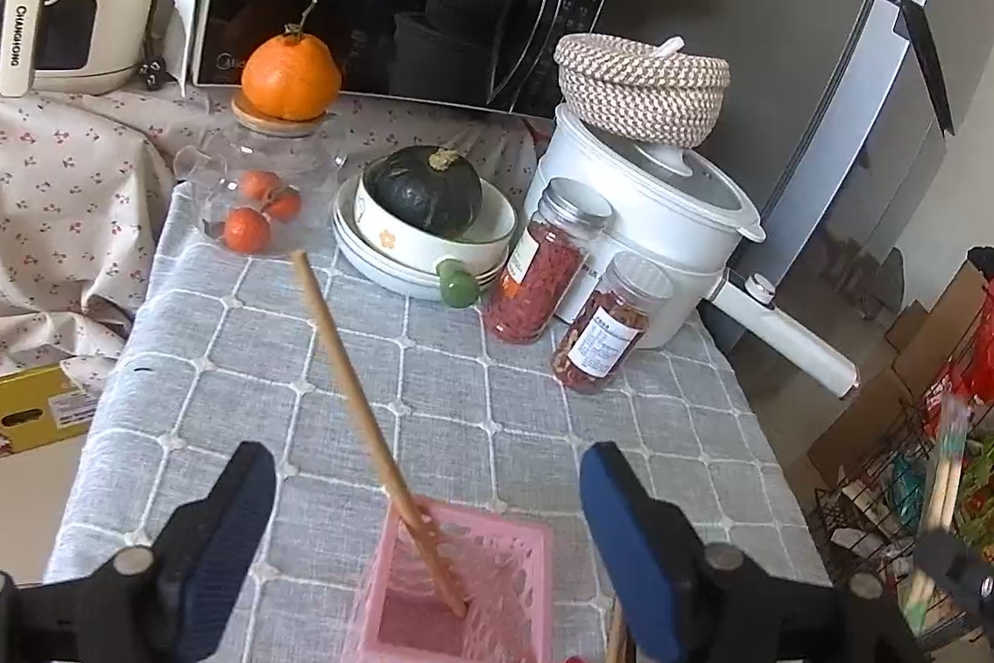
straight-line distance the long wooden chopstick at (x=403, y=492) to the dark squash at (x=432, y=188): 30.7 cm
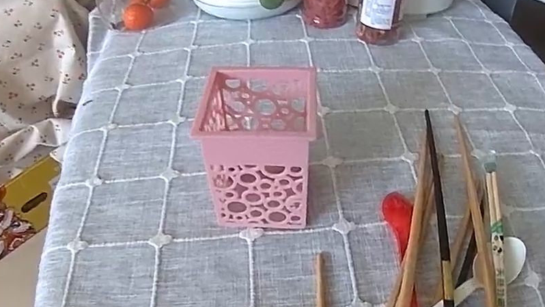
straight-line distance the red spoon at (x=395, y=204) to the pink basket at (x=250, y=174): 12.3 cm
